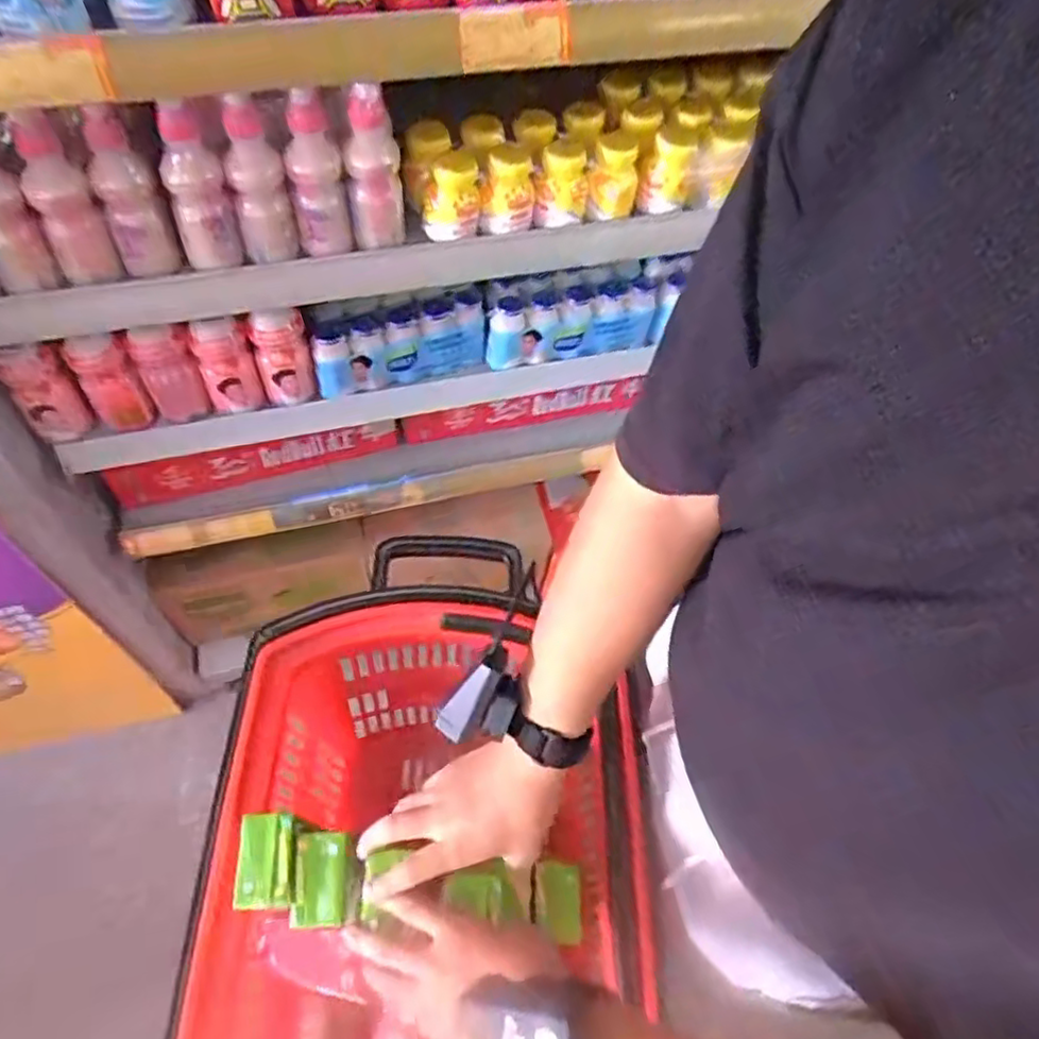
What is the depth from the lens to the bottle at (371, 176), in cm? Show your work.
Edges: (365, 82), (380, 249)
Physical size parallel to the image plane ~ 15.5 cm
Size in the image = sqrt((380 - 365)**2 + (249 - 82)**2) = 168 px
Focal length ~ 690 px
Distance = focal length * physical size / size in the image = 690 * 15.5 / 168 = 63.7 cm
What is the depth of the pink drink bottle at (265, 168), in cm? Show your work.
Edges: (235, 93), (277, 262)
Physical size parallel to the image plane ~ 15.1 cm
Size in the image = sqrt((277 - 235)**2 + (262 - 93)**2) = 174 px
Distance = focal length * physical size / size in the image = 690 * 15.1 / 174 = 59.9 cm
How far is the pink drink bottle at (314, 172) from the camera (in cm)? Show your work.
Edges: (298, 88), (331, 255)
Physical size parallel to the image plane ~ 15.3 cm
Size in the image = sqrt((331 - 298)**2 + (255 - 88)**2) = 170 px
Distance = focal length * physical size / size in the image = 690 * 15.3 / 170 = 62.1 cm
